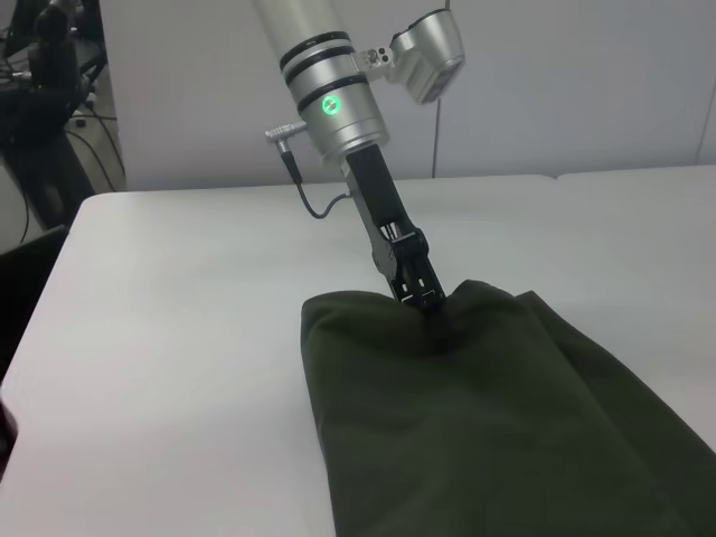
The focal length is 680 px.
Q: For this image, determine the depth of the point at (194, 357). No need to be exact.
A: ~53 centimetres
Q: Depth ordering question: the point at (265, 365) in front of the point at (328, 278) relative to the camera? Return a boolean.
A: True
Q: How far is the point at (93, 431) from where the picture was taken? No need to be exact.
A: ~45 centimetres
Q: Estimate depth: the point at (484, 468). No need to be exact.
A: ~42 centimetres
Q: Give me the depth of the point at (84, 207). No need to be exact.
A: ~79 centimetres
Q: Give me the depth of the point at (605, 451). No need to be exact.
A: ~44 centimetres
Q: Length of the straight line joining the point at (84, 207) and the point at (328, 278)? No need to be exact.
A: ~33 centimetres
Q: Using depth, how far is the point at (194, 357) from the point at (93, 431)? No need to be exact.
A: ~10 centimetres
